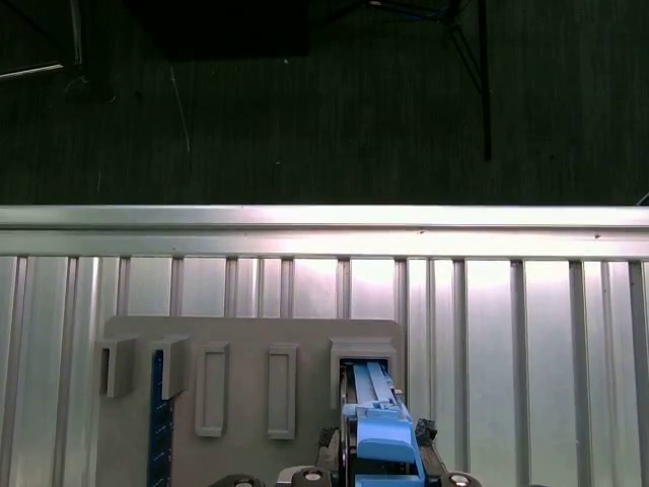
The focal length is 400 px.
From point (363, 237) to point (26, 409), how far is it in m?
0.260

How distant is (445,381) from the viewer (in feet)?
0.896

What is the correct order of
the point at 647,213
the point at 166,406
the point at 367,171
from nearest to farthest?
the point at 166,406 < the point at 647,213 < the point at 367,171

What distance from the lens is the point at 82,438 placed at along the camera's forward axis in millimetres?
272

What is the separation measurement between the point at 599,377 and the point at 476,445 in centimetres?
9.7

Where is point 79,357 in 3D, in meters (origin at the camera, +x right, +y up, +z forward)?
(-0.169, -0.076, 0.274)

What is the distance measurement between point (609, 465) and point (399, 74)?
1.007 metres

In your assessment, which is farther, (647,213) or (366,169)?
(366,169)

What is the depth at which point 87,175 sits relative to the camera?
3.532ft

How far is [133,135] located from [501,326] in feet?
3.575

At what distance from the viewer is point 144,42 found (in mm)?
1094

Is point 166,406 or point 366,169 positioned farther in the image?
point 366,169

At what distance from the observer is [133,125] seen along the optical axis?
1.082 meters

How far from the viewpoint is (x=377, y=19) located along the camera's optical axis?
1.080m

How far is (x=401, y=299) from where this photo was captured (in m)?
0.276

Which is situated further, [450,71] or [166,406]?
[450,71]

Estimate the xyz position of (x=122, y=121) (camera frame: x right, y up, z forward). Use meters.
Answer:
(-0.550, 0.344, 1.083)

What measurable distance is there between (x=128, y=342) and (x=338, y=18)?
1.085 metres

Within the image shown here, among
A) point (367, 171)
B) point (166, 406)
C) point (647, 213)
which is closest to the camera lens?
point (166, 406)

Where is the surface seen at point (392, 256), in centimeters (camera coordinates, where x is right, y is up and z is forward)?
(4.7, -0.6, 27.6)

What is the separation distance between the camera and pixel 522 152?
1.054 metres

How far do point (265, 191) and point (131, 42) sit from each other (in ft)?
1.843

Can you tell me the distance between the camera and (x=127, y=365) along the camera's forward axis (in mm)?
256
